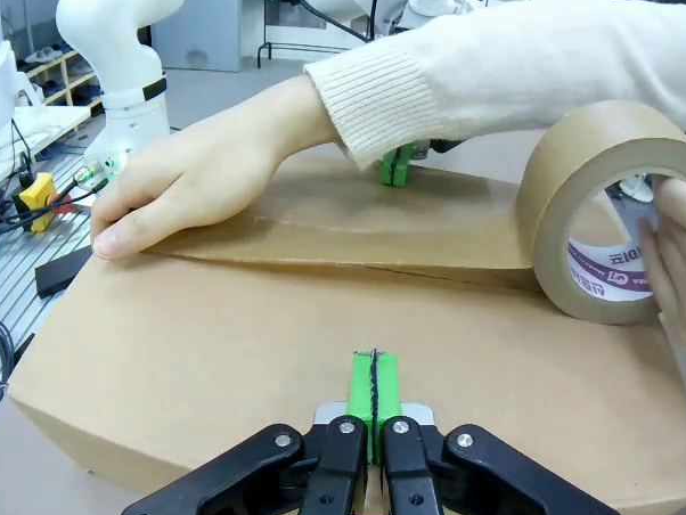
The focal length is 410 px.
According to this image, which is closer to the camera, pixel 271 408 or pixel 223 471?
pixel 223 471

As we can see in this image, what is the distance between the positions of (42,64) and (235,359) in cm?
290.2

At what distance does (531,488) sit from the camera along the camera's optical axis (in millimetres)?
74

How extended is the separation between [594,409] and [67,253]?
69.3 centimetres

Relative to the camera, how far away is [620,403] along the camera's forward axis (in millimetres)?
154

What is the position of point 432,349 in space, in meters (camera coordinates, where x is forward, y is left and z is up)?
(0.167, -0.037, -0.038)

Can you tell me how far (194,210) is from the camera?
208mm

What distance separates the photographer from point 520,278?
0.217m

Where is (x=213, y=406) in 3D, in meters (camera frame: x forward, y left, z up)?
(0.140, 0.048, -0.054)

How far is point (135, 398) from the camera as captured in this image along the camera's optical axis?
138 mm

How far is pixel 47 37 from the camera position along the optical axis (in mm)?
2258

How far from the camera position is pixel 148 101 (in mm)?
585

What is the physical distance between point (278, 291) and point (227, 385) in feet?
0.177

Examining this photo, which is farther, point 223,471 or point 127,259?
point 127,259

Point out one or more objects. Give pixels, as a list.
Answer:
- roll (609,207)

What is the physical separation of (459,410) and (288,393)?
0.212ft

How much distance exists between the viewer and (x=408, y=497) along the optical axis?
0.251 ft

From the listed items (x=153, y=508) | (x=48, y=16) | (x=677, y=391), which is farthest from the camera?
(x=48, y=16)
